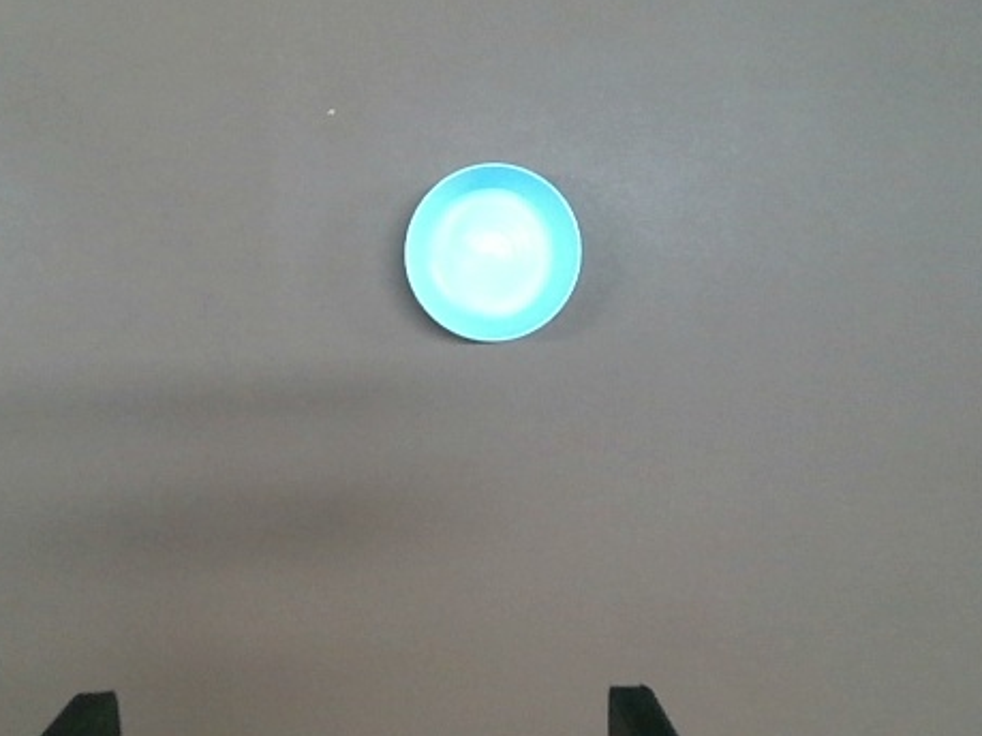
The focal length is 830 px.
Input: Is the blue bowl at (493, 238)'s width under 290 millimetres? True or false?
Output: True
